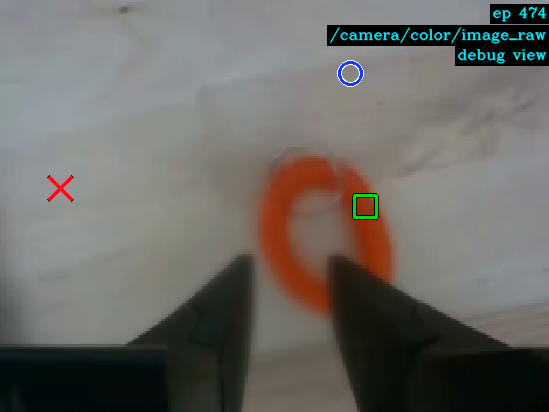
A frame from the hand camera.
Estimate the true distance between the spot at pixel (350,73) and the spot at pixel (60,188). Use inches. 4.4
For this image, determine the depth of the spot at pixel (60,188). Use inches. 5.1
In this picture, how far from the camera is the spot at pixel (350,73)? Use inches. 5.2
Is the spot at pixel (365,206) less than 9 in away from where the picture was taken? yes
